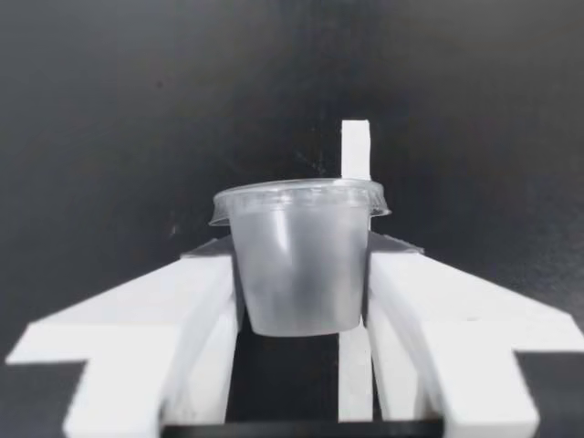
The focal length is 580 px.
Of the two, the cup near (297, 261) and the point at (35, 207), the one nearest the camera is the cup near (297, 261).
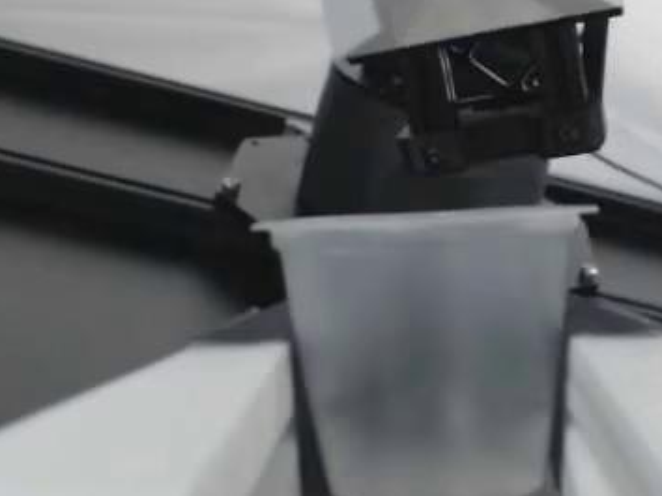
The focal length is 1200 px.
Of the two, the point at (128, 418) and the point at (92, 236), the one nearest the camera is the point at (128, 418).
